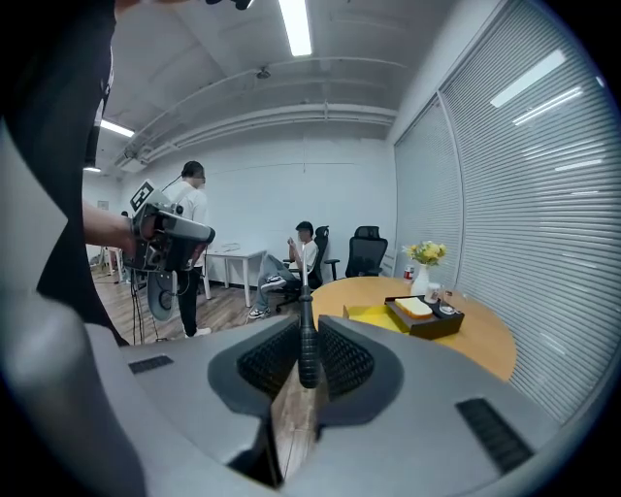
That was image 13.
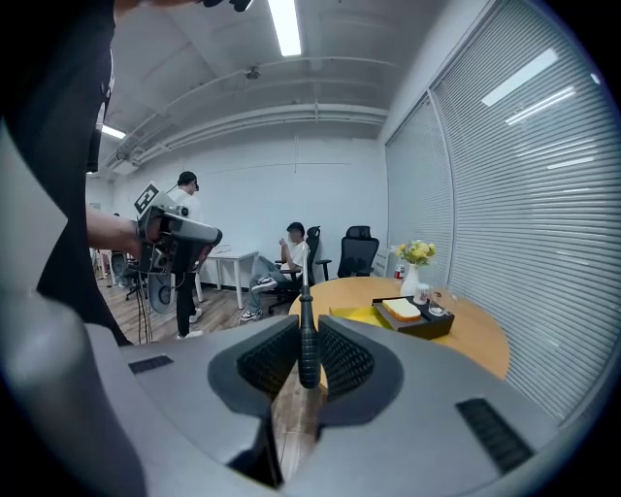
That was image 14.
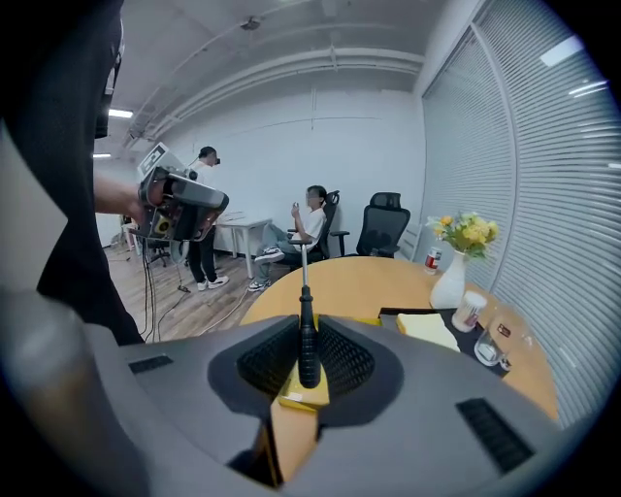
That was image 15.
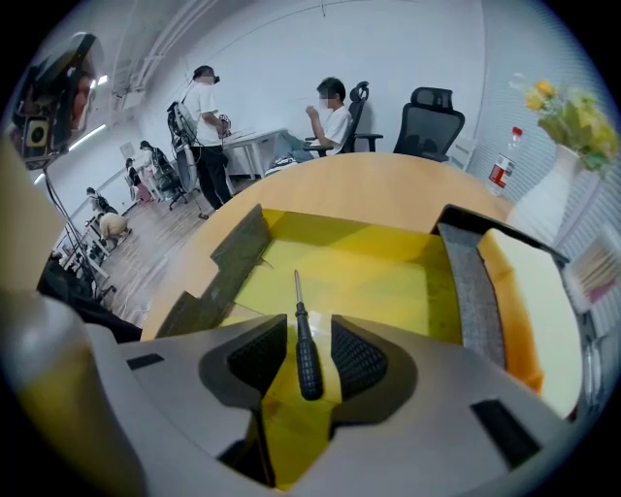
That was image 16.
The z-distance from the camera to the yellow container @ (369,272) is 0.16 meters.
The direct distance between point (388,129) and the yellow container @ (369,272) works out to 1.66 meters.
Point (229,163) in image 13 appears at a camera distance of 2.29 meters.
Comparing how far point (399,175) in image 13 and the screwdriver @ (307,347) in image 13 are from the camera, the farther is point (399,175) in image 13.
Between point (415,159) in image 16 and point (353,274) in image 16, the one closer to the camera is point (353,274) in image 16.
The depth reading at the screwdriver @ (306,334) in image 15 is 0.10 meters.
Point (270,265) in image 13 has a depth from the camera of 1.74 meters.
